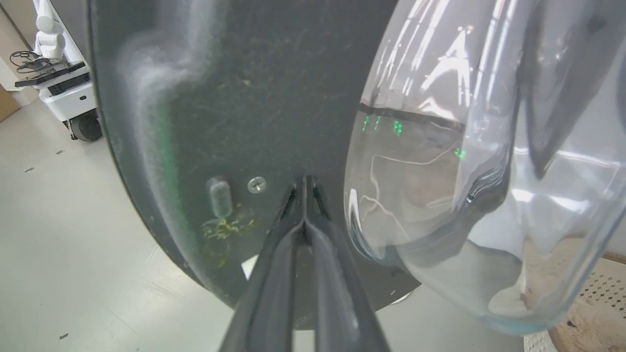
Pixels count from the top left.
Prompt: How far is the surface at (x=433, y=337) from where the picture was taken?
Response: 0.459 metres

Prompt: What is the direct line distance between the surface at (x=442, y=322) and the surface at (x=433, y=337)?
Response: 0.036 metres

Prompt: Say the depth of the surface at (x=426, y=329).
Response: 0.471 metres

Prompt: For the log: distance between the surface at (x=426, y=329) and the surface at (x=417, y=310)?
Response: 0.037 metres

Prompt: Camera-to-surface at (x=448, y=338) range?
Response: 0.452 metres

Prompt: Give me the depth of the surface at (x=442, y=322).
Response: 0.474 metres

